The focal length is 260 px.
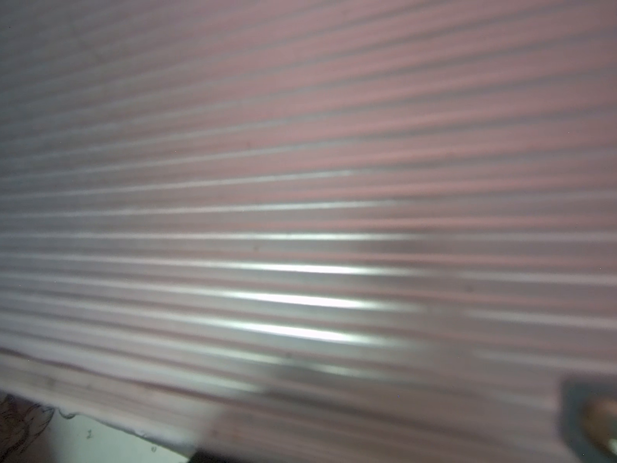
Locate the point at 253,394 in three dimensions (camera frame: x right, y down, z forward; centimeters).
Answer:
(-1.6, 4.5, 7.7)

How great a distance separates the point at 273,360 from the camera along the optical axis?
0.369 ft

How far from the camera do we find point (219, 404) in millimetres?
117

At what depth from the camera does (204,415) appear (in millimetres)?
118

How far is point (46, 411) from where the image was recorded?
148 millimetres

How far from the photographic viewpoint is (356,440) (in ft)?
0.326

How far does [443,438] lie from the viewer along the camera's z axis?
3.59 inches

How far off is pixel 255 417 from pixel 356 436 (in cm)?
4.5

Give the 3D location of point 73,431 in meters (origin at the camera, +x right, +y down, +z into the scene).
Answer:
(-0.127, 0.101, 0.143)

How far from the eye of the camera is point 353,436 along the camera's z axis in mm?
100

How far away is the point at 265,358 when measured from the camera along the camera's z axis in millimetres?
113

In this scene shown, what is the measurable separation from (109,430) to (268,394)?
0.312 feet

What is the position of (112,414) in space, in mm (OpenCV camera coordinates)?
(-98, 85, 131)

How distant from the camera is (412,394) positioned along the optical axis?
0.096 metres
